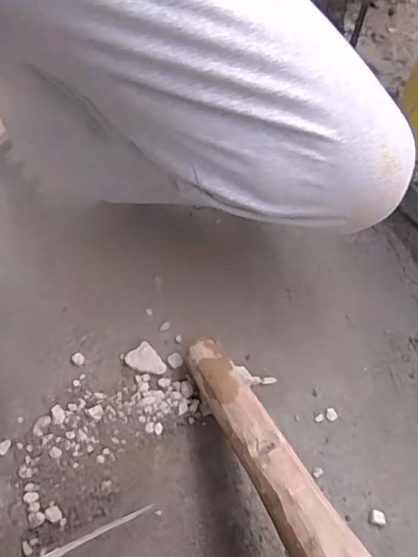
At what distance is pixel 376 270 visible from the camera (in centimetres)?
64.7

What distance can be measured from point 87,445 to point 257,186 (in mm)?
291

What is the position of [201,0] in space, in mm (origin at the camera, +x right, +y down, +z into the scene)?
(-5, -202, 358)

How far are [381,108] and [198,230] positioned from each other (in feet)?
0.952

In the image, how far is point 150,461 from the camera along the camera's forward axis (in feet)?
1.627

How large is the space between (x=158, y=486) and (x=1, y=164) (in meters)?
0.447

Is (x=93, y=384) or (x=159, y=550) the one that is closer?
(x=159, y=550)

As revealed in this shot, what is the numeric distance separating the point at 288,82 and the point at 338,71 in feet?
0.175

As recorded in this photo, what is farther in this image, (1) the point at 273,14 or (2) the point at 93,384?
(2) the point at 93,384

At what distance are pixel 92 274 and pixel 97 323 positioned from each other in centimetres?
6.3

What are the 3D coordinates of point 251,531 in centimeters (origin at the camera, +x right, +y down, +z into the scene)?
(4.0, 23.7, 47.7)

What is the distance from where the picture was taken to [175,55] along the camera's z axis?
14.46 inches

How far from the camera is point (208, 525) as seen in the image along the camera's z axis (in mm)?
476

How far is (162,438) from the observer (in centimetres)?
50.8

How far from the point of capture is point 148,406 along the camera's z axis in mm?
516

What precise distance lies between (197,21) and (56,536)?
1.464 feet

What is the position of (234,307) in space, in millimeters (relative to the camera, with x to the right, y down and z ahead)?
(30, 34, 591)

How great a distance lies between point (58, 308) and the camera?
575 millimetres

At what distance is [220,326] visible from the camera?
57.5 cm

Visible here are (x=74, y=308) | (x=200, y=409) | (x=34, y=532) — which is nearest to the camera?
(x=34, y=532)

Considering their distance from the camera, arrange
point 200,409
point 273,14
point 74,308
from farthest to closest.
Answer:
point 74,308 > point 200,409 > point 273,14

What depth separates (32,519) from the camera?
460 millimetres

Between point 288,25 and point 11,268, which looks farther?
point 11,268
